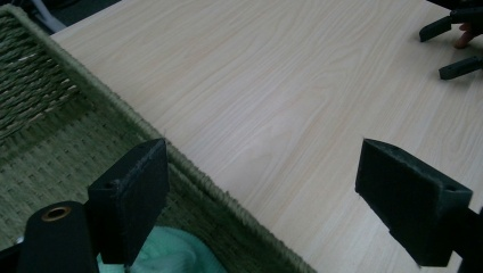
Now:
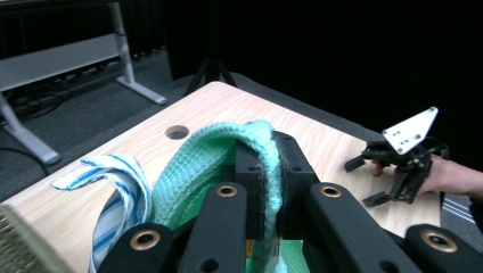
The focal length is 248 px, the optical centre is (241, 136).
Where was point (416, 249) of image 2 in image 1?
on the gripper
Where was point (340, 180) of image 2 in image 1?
[409, 51]
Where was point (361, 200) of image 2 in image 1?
[435, 73]
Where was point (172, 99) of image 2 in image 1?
out of view
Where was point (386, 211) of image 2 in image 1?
[467, 85]
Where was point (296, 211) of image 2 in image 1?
on the gripper
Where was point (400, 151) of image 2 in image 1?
out of view
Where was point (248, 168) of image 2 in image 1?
on the gripper
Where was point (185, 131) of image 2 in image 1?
out of view
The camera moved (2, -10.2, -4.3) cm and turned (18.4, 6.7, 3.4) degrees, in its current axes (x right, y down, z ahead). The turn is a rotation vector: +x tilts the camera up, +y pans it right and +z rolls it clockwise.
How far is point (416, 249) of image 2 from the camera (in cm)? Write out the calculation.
Match in image 1: it moves with the camera, so can't triangulate
Depth by eye ~ 5.3 cm
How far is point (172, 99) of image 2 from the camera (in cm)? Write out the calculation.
Match in image 1: out of view, so can't triangulate
Depth by eye ~ 182.0 cm
